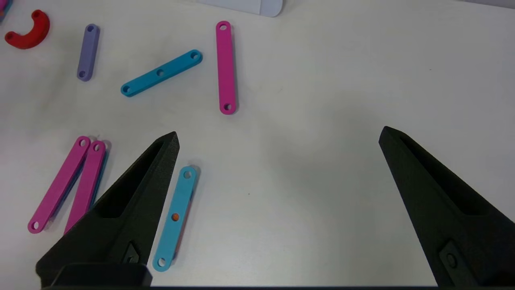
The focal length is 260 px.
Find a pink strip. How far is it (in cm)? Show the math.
Pixel: (50, 201)
Edge pixels: (32, 233), (87, 137)
Size in pixels = √((87 − 32)² + (233 − 137)²) = 111 px
Physical size ≈ 13.0 cm
Depth = focal length × physical size ÷ size in pixels = 260 × 13.0 ÷ 111 = 30.5 cm
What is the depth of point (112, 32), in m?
0.38
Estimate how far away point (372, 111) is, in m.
0.31
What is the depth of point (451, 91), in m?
0.31
